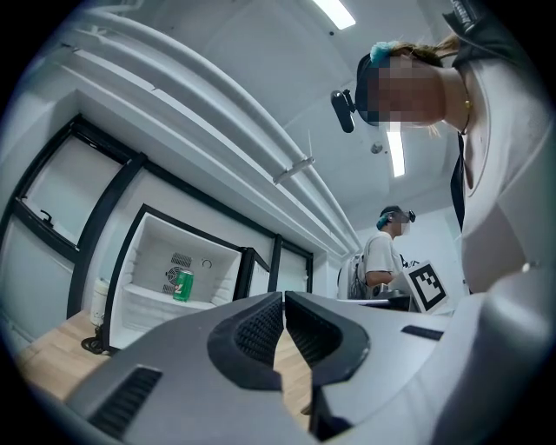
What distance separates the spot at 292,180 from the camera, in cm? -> 117.0 centimeters
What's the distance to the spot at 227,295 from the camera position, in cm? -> 45.7 centimeters
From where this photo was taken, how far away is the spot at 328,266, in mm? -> 2089 millimeters
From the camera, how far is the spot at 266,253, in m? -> 1.581 meters
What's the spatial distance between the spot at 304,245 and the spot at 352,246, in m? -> 1.145 meters
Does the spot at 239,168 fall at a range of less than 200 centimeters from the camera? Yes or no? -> yes
